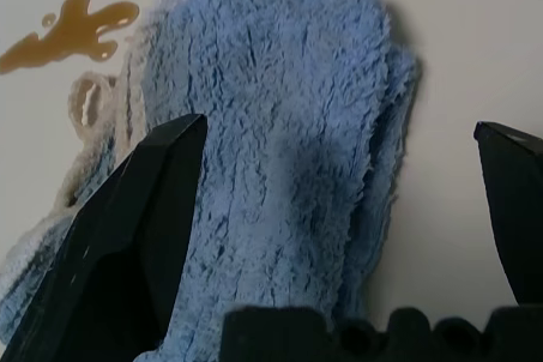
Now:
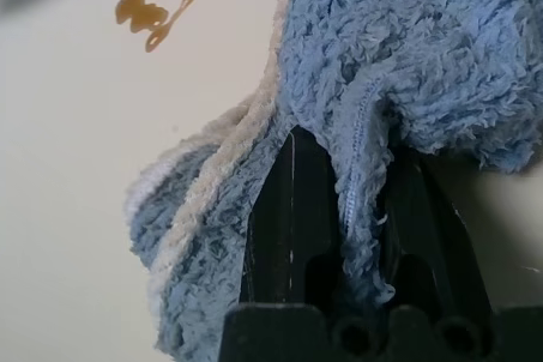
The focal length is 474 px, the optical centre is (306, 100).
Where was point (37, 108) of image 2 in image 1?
out of view
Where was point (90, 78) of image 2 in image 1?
out of view
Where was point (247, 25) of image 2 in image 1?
out of view
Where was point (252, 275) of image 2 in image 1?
on the gripper
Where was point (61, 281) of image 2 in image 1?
out of view
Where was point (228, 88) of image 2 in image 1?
out of view
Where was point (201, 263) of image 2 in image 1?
out of view
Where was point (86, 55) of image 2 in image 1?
out of view
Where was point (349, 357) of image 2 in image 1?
on the gripper
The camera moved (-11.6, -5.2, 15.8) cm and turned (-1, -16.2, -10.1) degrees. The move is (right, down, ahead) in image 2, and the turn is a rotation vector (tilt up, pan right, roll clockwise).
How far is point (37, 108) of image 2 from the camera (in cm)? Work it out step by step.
Same point in image 1: out of view, so can't triangulate
Estimated depth ≈ 22.8 cm
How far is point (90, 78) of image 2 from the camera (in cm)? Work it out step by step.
Same point in image 1: out of view, so can't triangulate
Estimated depth ≈ 21.5 cm
